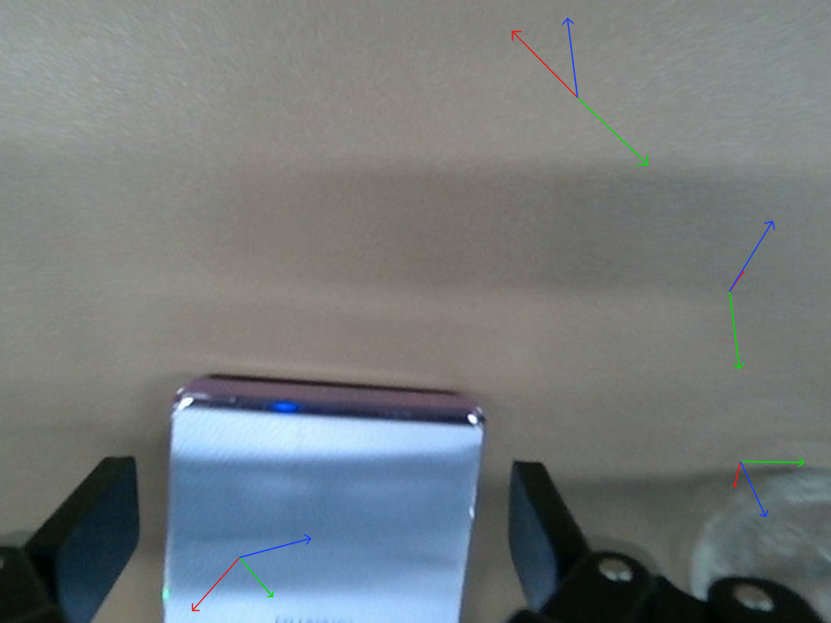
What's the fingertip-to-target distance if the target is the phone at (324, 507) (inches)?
0.4

